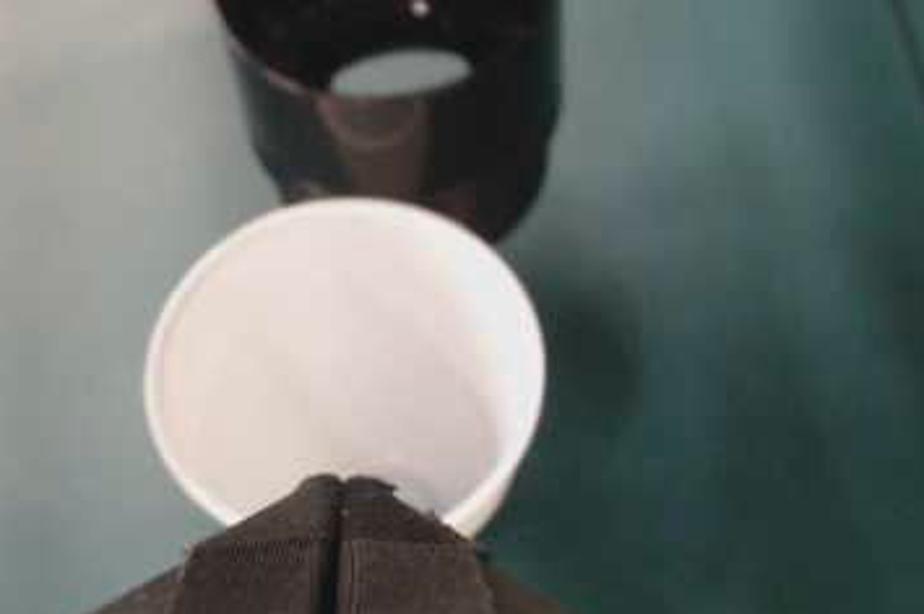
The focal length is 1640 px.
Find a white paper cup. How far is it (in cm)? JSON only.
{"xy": [350, 339], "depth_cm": 36.4}
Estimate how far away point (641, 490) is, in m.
0.378
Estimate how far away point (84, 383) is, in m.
0.404
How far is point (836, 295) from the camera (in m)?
0.395
